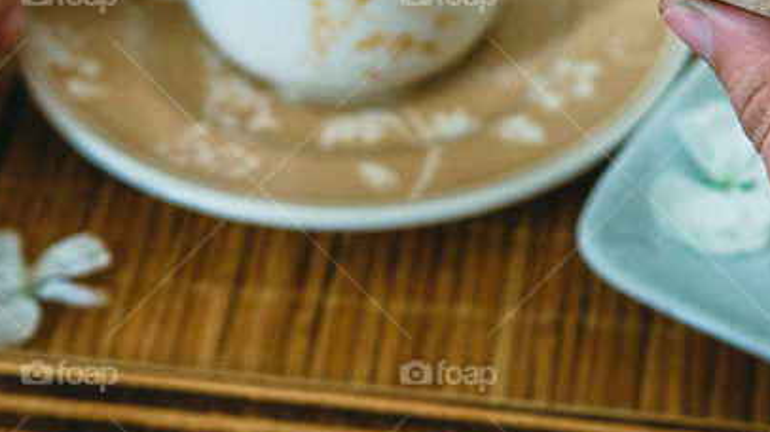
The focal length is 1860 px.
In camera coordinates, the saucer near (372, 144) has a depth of 38.9 centimeters.
